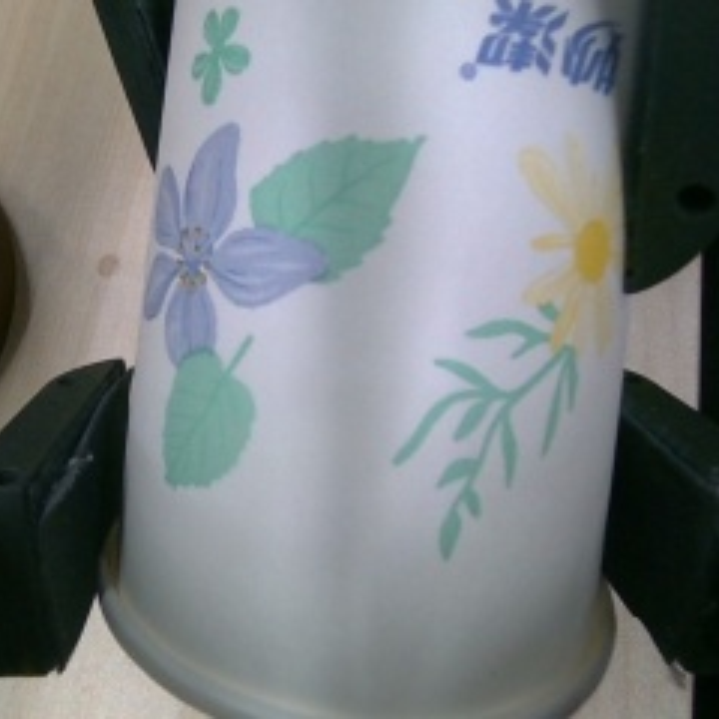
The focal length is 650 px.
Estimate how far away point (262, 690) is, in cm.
5.5
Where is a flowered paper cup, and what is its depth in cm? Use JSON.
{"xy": [352, 573], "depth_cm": 5.2}
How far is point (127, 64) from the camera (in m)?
0.089
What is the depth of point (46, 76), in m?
0.193
